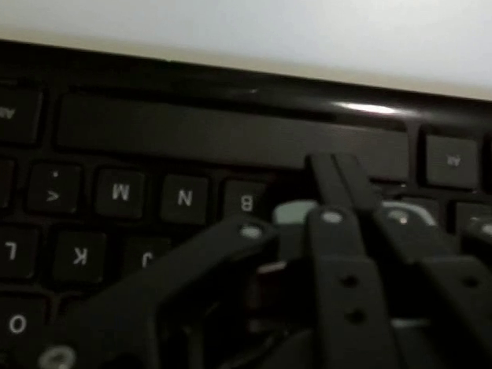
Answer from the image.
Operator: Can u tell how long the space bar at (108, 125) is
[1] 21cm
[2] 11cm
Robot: [2] 11cm
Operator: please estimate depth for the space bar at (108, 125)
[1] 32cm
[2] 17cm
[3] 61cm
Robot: [2] 17cm
